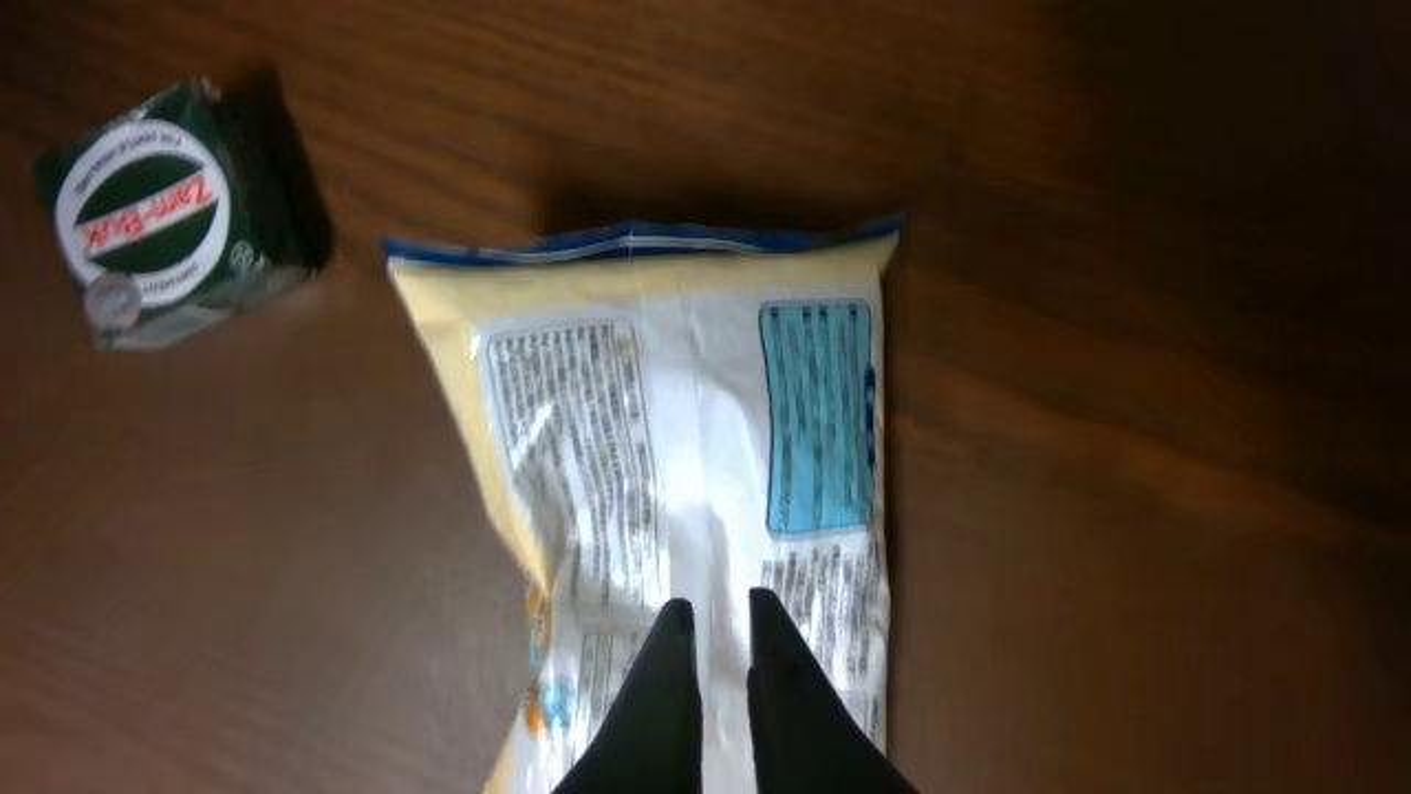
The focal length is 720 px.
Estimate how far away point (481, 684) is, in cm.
23.0
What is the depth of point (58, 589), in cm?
24.3
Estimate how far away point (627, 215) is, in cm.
22.2
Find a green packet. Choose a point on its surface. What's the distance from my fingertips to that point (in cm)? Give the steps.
Where the fingertips would meet: at (697, 657), depth ≈ 9.5 cm
Green packet: at (192, 230), depth ≈ 21.0 cm
Ahead = object depth - fingertip depth = 21.0 - 9.5 = 11.5 cm
Right of the fingertips ≈ -15.0 cm
Down from the fingertips ≈ -8.3 cm
Total distance = sqrt(ahead^2 + right^2 + down^2) = sqrt(11.5^2 + (-15.0)^2 + (-8.3)^2) = 20.6 cm
